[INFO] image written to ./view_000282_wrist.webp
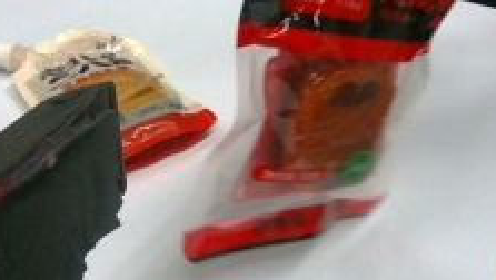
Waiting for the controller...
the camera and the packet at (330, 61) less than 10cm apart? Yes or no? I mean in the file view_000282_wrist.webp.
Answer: no
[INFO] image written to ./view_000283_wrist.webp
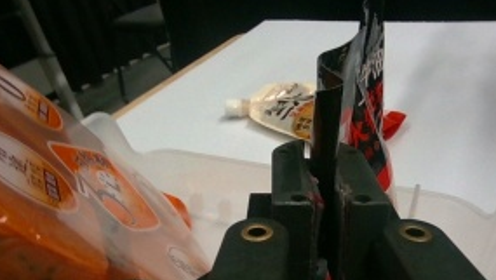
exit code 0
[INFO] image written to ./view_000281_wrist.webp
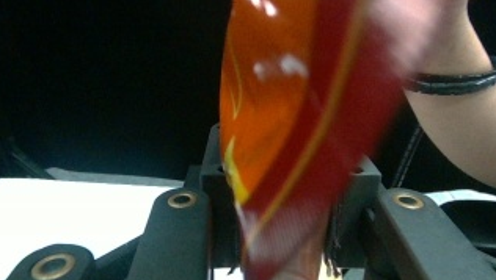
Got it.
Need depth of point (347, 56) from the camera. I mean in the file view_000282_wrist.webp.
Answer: The depth is 17.7cm.
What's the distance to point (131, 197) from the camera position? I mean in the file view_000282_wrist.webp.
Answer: Somewhere near 27.6cm.
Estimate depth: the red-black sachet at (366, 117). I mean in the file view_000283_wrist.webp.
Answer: Roughly 12.0cm from the viewpoint.
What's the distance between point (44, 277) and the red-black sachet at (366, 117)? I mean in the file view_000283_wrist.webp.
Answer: Approximately 10.2cm.
